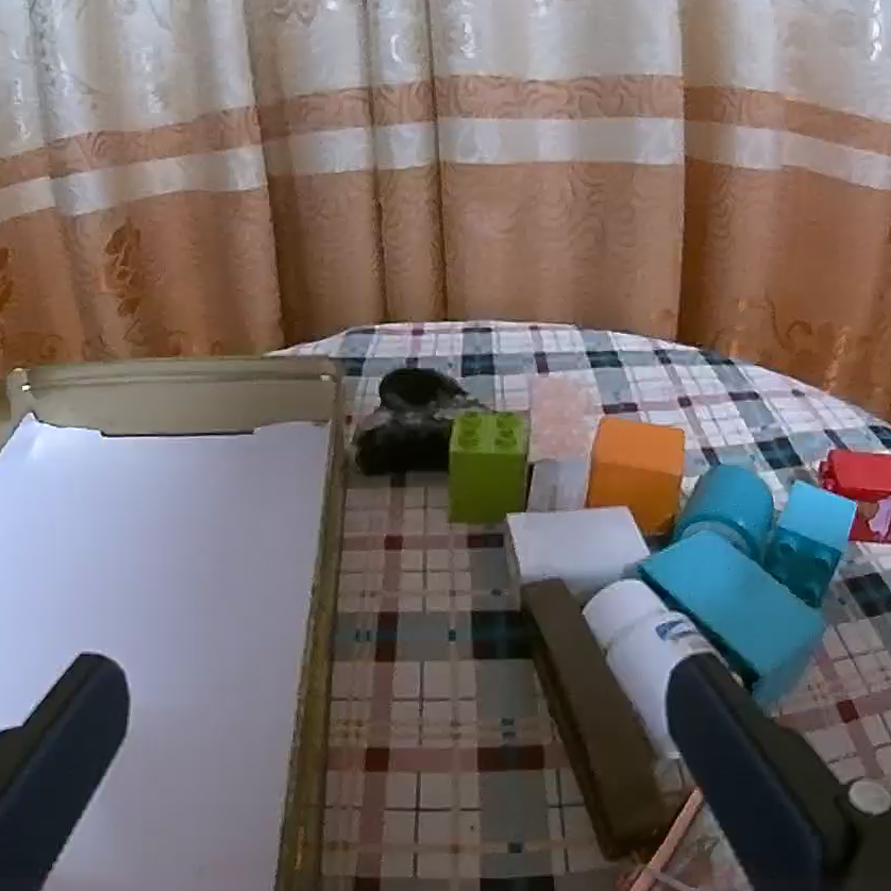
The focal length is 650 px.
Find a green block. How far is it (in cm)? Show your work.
Location: (489, 466)
Edges: (488, 410), (488, 524)
Span in the image = 524 - 410 = 114 px
Actual span ≈ 5.1 cm
Depth = focal length × actual span / span in the image = 650 × 5.1 / 114 = 29.1 cm
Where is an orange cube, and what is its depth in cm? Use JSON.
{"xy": [635, 473], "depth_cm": 25.5}
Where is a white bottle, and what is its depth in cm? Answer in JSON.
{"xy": [638, 652], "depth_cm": 18.1}
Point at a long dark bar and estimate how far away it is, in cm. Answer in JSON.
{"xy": [592, 721], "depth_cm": 17.2}
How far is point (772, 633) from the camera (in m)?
0.180
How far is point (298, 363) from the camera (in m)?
0.328
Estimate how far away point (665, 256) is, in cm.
43.0
